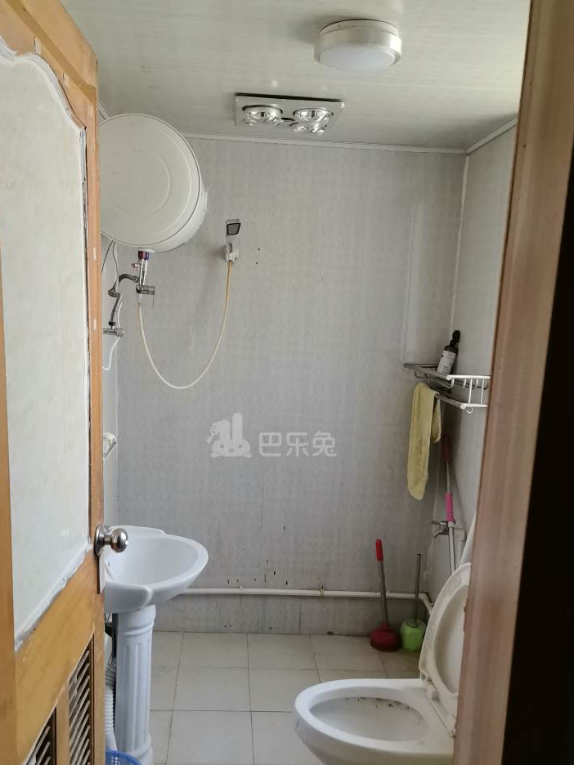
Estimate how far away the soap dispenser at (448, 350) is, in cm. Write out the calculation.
Opposite edges: (457, 329), (442, 376)
Actual span ≈ 20.5 cm
Span in pixels = sqrt((457 - 442)^2 + (376 - 329)^2) = 49 px
Focal length ≈ 680 px
Depth = focal length * actual span / span in pixels = 680 * 20.5 / 49 = 284.5 cm
